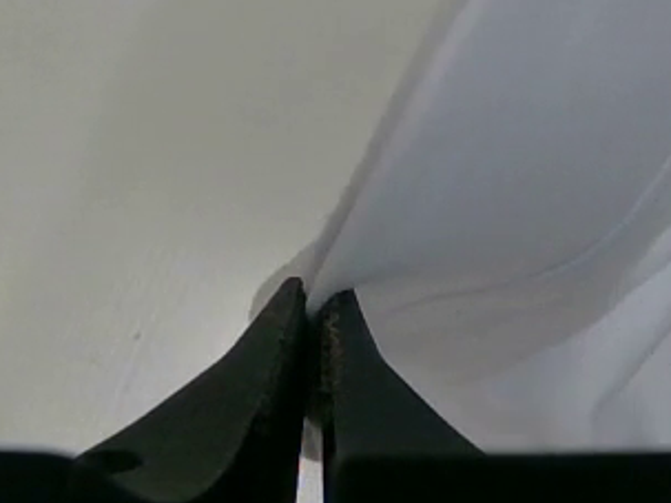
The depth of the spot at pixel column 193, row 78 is 41.4 cm.
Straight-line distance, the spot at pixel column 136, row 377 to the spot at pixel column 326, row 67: 16.9 cm.
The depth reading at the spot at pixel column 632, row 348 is 39.0 cm.
